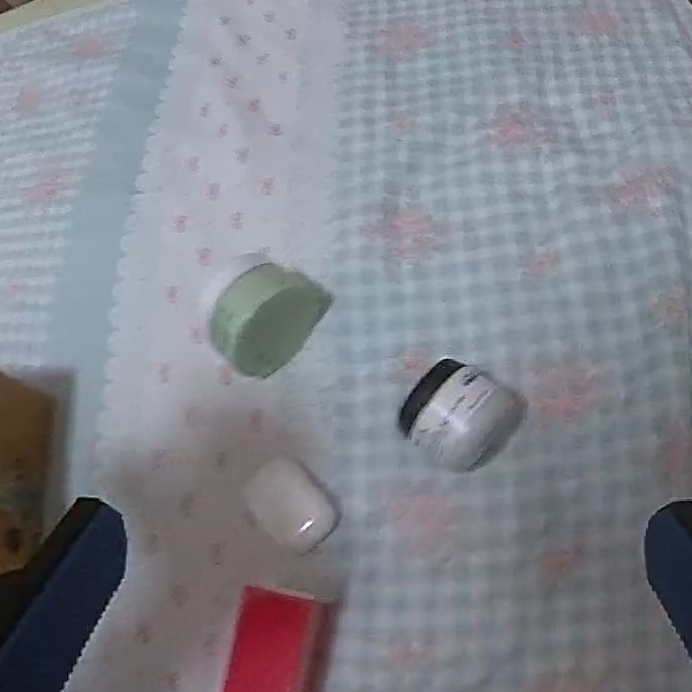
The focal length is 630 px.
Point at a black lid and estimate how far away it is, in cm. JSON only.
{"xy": [430, 387], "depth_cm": 33.2}
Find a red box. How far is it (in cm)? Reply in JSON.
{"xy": [275, 671], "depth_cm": 28.7}
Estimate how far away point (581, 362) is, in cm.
36.2
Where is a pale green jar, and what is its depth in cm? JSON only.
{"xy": [268, 317], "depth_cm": 36.0}
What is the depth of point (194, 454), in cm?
37.9
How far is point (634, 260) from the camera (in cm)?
38.2
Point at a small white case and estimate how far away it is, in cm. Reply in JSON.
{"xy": [291, 504], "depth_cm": 35.4}
